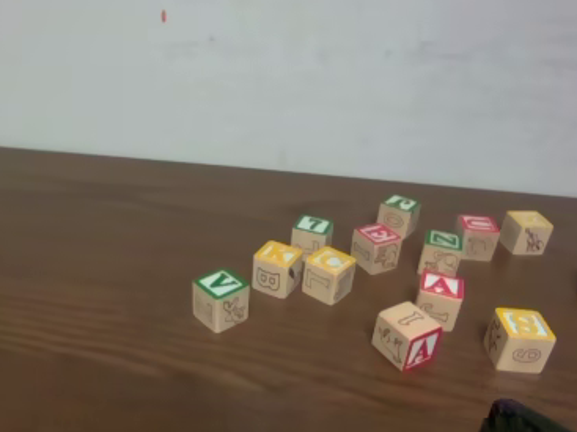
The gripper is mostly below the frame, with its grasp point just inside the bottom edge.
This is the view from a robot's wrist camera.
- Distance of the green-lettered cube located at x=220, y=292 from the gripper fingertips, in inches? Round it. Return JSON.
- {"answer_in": 10}
